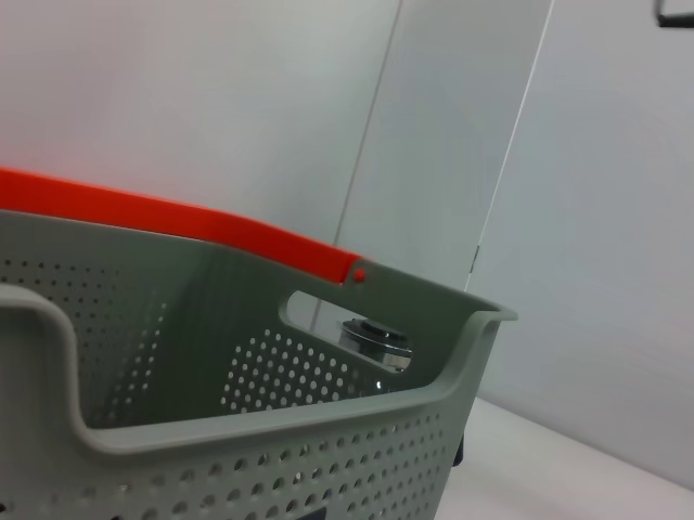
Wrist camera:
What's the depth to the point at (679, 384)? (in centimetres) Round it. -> about 84 centimetres
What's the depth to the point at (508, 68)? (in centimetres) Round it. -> about 89 centimetres
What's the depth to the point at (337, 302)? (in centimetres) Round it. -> about 45 centimetres
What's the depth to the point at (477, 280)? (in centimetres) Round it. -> about 99 centimetres
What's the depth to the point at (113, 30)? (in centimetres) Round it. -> about 42 centimetres
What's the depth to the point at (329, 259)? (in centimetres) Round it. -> about 46 centimetres
